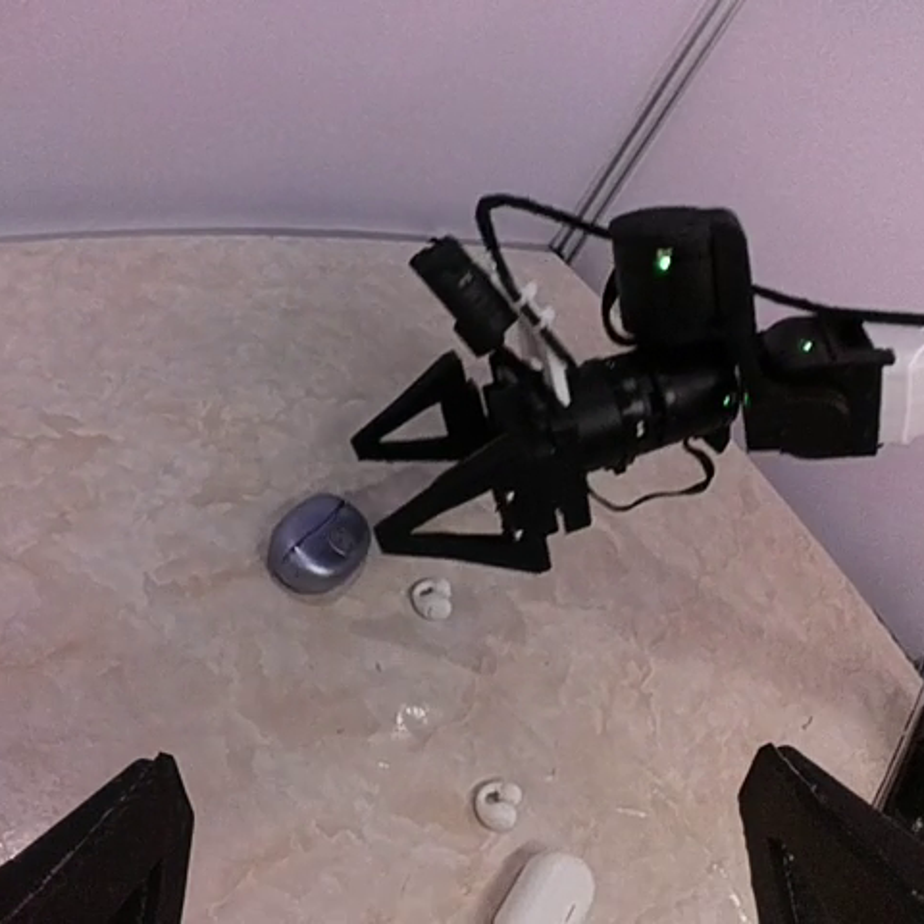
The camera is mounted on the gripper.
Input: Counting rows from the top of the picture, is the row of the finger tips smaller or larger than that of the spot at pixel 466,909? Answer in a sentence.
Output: The row number is smaller for the finger tips.
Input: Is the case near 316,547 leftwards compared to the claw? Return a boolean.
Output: True
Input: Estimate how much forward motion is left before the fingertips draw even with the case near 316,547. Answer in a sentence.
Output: For the fingertips to be even with the case near 316,547, the arm must advance 23.5 cm.
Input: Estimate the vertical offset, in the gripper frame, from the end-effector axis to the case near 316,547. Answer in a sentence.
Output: In the tool frame, the vertical correction needed to align with the case near 316,547 is 10.8 cm down.
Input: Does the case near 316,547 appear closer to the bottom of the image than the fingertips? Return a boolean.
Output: False.
